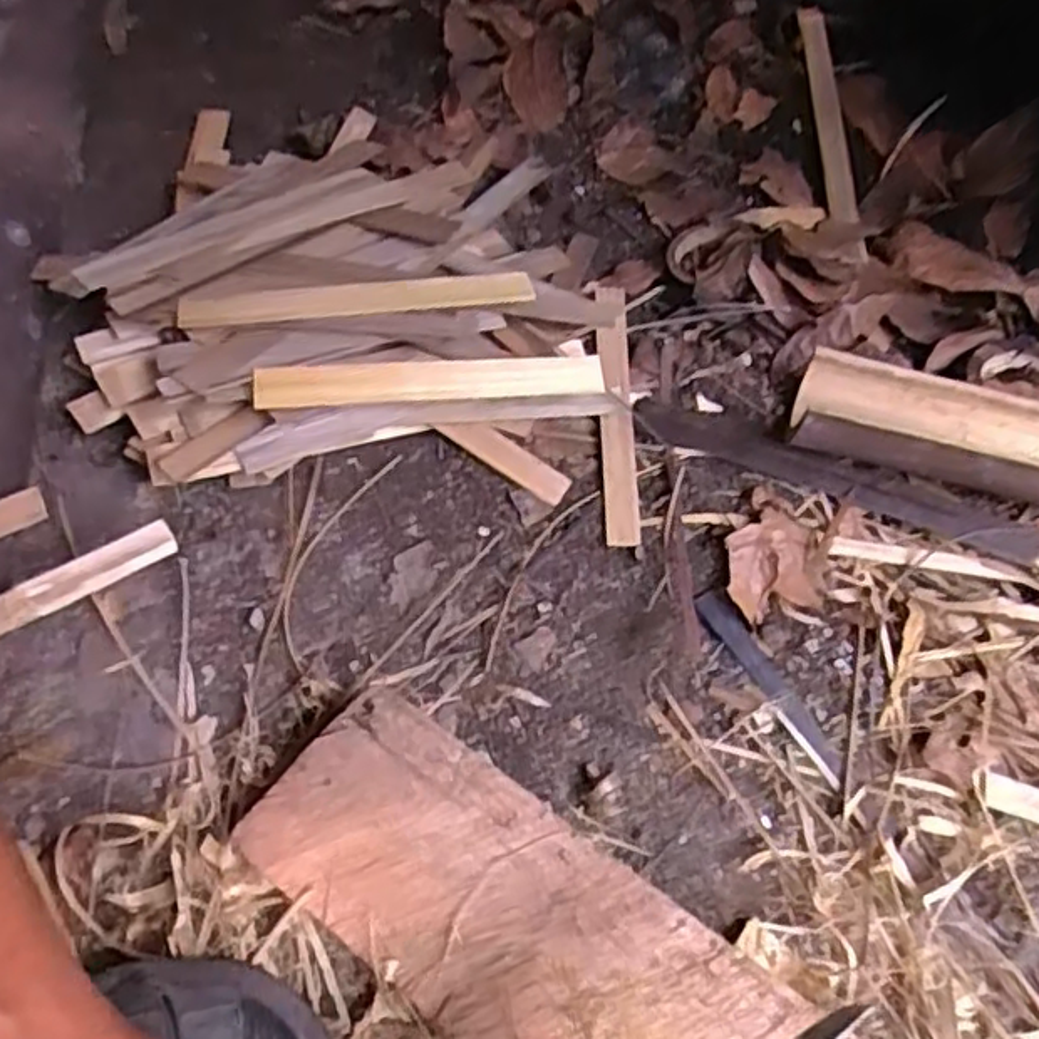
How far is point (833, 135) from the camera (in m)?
0.815
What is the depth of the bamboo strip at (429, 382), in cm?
64.0
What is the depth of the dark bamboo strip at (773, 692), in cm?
59.3
